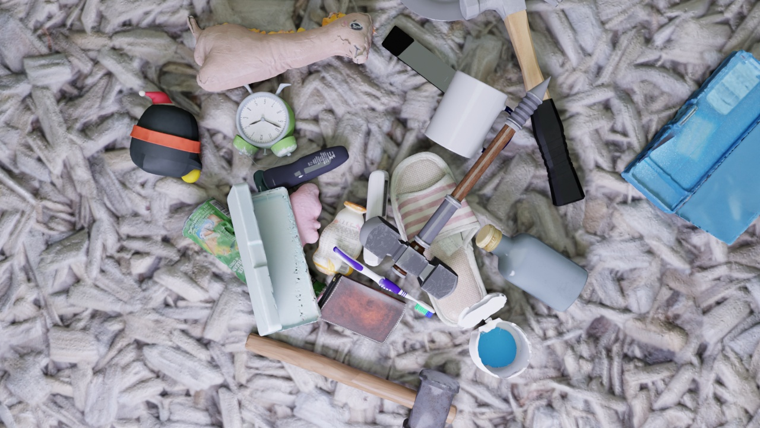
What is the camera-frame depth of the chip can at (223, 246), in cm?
79.7
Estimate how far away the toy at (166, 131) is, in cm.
78.8
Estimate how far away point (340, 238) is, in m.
0.761
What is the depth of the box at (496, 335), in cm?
73.5
